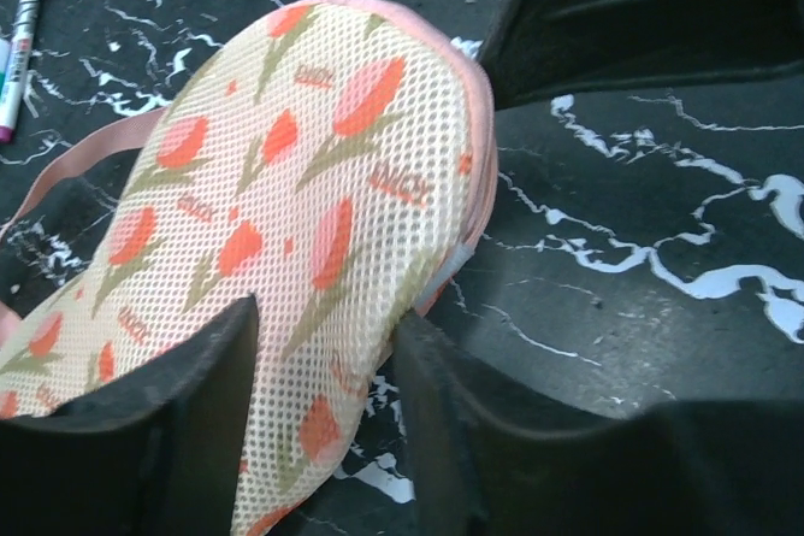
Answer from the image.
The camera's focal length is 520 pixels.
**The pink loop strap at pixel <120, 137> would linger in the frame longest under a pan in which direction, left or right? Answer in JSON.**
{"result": "left"}

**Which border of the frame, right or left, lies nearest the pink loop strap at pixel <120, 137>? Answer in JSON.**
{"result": "left"}

